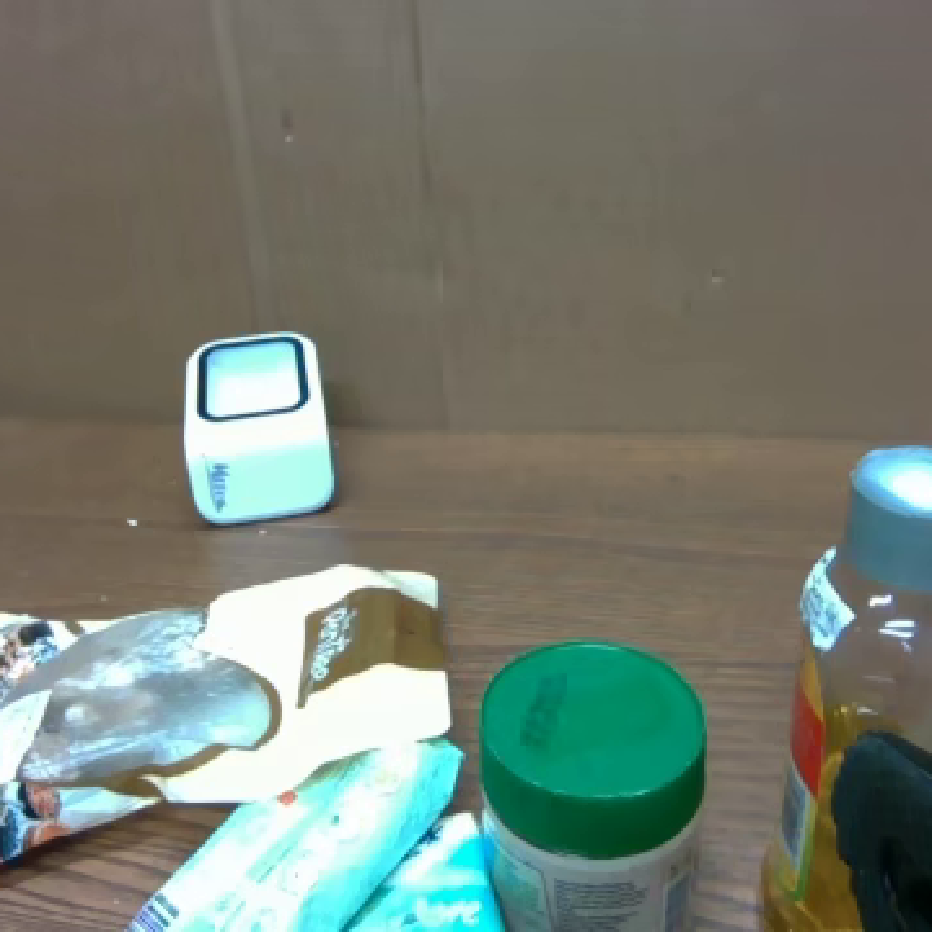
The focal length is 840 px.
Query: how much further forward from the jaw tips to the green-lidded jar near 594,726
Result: roughly 11.6 cm
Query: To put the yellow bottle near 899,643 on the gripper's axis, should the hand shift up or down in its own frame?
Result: down
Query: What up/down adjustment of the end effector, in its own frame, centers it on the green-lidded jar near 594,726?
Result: 9.7 cm down
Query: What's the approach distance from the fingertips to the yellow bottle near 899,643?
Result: roughly 9.3 cm
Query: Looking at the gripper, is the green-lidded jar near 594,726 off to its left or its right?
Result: right
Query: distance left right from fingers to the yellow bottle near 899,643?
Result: 11.0 cm right
